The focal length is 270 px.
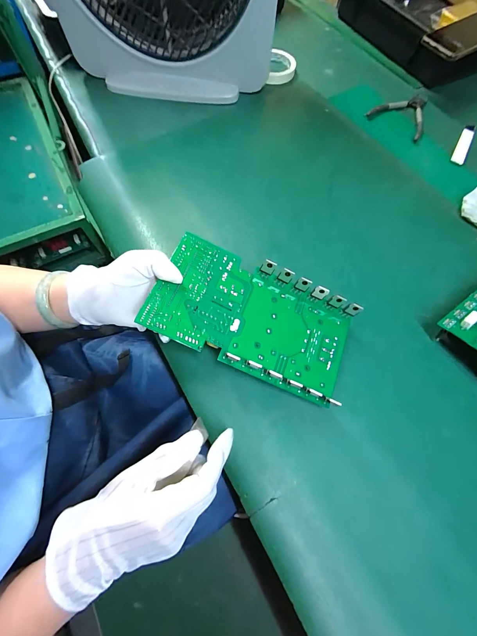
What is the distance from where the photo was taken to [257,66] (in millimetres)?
557

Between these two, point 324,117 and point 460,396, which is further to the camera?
point 324,117

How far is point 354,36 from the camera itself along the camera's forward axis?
2.094 feet

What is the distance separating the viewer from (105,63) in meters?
0.52

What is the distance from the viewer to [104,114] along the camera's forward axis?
50.2cm

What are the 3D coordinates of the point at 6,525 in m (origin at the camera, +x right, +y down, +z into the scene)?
(-0.209, 0.187, 0.243)

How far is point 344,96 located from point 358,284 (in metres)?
0.44

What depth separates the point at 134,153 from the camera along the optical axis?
46.3 cm

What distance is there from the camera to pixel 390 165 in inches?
19.02

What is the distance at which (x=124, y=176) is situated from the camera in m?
0.45

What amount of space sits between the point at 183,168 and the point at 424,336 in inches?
17.87

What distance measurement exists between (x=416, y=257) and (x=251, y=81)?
476 mm

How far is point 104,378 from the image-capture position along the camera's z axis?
1.273 ft

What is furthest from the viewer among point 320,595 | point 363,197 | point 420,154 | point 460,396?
point 420,154

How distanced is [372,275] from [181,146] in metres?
0.39

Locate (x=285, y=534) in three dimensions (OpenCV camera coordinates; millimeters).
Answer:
(47, 218, 272)

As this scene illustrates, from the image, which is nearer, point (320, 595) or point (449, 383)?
point (320, 595)

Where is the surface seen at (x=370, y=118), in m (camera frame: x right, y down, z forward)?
(0.261, -0.394, 0.534)

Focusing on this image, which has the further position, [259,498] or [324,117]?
[324,117]

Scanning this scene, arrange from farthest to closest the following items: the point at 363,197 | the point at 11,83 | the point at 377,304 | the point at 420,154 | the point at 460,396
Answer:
the point at 11,83
the point at 420,154
the point at 363,197
the point at 377,304
the point at 460,396

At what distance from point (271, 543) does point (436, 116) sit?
781mm

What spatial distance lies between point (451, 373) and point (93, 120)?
0.70m

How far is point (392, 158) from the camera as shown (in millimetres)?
492
